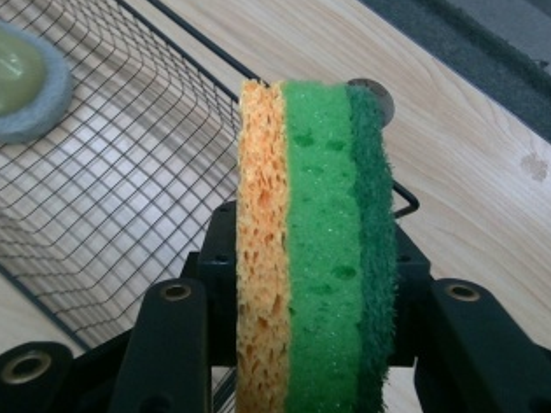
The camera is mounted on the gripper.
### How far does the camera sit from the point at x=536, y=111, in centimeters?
I'd estimate 113 cm.

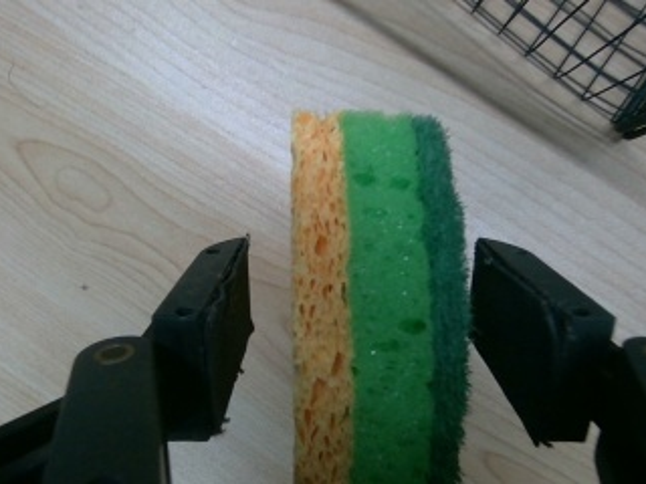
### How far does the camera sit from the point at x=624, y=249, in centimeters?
I'd estimate 16 cm.

